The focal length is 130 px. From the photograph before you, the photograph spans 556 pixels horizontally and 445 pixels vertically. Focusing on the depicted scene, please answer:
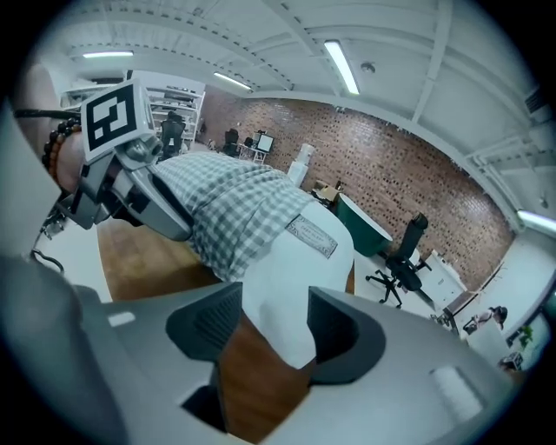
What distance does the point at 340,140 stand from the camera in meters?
2.649

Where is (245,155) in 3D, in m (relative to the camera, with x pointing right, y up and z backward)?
(-0.959, 2.113, -3.955)

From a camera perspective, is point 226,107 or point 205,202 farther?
point 226,107

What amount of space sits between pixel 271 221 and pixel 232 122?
6.286 meters

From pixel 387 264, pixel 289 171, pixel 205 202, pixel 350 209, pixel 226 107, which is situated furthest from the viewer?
pixel 226 107

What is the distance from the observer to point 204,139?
6072 millimetres

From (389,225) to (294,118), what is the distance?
3.726 m

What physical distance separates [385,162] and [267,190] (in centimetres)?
330.1

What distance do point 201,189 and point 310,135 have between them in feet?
12.241

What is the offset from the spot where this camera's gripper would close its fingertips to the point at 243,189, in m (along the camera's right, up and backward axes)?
(-0.052, 0.110, -0.132)

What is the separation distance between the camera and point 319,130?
289.0 cm

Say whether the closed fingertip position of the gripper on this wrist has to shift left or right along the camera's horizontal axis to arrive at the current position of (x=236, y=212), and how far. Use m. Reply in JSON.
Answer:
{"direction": "left", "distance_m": 0.057}

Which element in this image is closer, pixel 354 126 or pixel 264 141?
pixel 354 126

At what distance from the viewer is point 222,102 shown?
4.788 metres

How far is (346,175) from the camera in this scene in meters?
2.770

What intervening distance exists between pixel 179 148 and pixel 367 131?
430.0 cm

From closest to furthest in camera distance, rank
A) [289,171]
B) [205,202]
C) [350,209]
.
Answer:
[205,202] → [350,209] → [289,171]

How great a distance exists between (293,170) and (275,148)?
1277 mm

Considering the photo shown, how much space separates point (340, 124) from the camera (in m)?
2.551

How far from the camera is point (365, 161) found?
2.448m

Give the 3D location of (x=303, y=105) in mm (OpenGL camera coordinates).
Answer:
(798, 3207, -2945)

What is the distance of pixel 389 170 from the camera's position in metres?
2.187

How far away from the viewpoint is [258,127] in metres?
3.950

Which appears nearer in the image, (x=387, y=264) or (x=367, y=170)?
(x=387, y=264)

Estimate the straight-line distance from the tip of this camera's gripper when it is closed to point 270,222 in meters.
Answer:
0.106

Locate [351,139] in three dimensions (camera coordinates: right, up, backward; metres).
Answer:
(1.762, 1.869, -2.510)

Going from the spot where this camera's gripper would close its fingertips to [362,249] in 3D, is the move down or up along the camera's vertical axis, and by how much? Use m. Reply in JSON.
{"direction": "down", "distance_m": 0.523}
